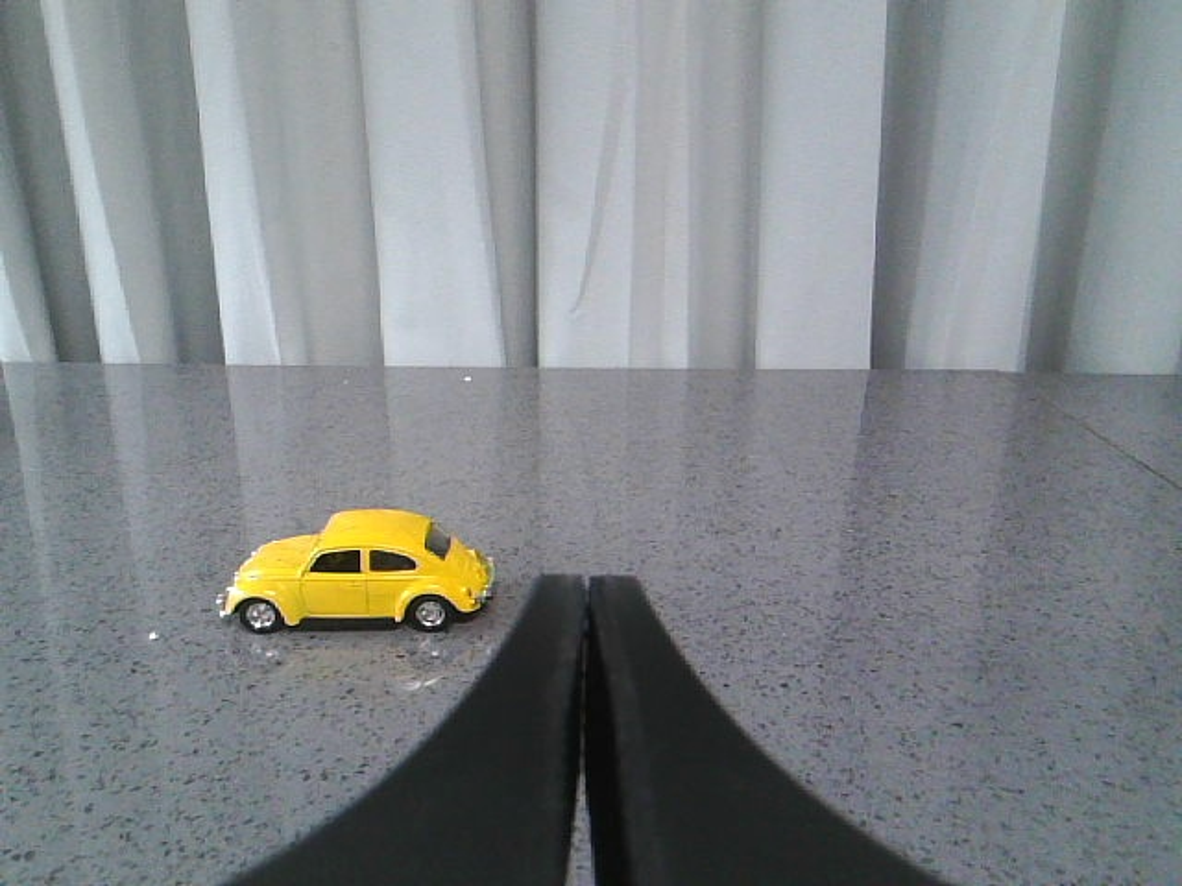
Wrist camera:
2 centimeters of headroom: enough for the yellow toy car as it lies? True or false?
false
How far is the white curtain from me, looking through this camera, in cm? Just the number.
70.7
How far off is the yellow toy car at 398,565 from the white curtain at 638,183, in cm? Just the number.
43.4
